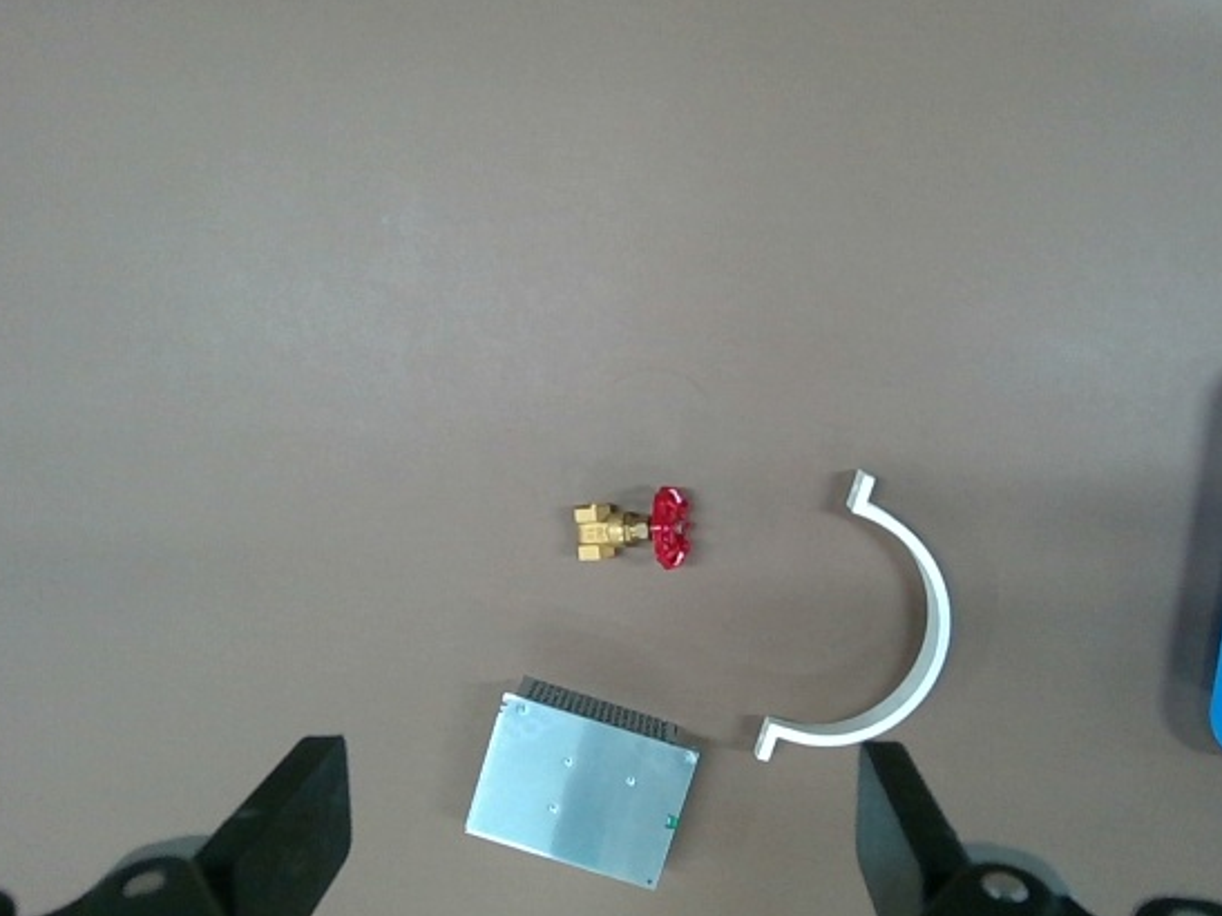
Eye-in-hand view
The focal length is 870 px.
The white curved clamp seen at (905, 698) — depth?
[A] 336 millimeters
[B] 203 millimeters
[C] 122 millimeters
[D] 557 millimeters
[D] 557 millimeters
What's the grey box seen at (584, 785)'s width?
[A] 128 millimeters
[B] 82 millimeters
[A] 128 millimeters
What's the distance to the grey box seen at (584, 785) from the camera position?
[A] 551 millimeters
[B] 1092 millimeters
[A] 551 millimeters
